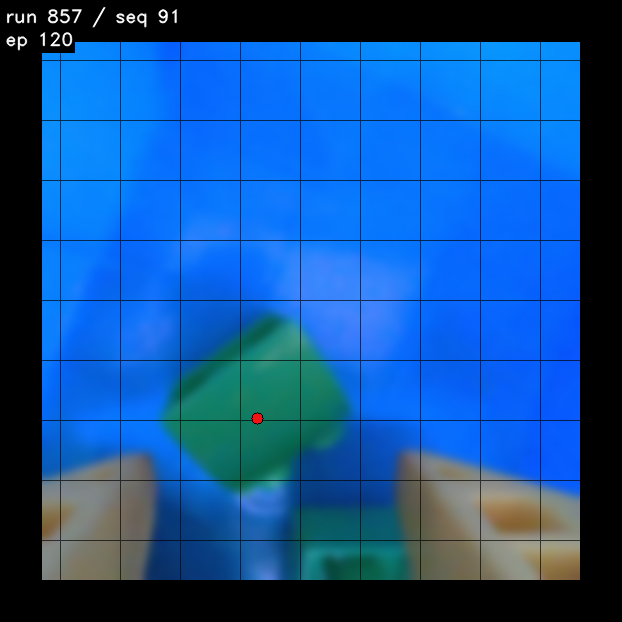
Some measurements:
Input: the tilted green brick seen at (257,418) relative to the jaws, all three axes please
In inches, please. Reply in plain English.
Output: The move is 0.1 inches to the left, 0.6 inches up and 0.0 inches forward.
